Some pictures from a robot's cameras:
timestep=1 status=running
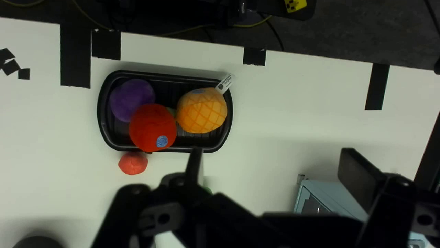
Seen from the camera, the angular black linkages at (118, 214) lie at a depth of 9.4 cm.
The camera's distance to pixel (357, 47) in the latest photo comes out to 140.4 cm.
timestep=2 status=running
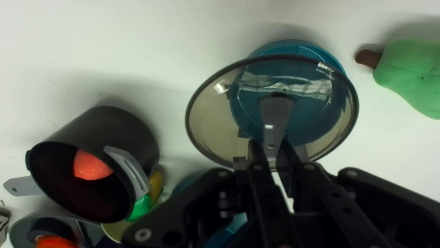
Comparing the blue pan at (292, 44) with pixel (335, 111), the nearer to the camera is pixel (335, 111).
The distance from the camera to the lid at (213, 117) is 16.7 cm.
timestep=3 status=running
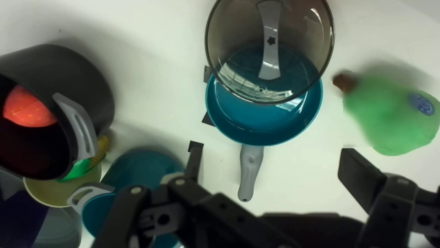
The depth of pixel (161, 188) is 12.0 cm.
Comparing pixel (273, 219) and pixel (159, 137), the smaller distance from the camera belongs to pixel (273, 219).
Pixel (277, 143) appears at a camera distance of 27.2 cm.
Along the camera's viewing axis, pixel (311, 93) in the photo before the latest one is 15.3 cm out.
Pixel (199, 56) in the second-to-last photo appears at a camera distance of 25.5 cm.
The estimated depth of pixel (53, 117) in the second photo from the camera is 31.6 cm.
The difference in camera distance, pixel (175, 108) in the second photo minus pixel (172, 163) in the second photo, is -4.7 cm.
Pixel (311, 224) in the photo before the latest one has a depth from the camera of 9.2 cm.
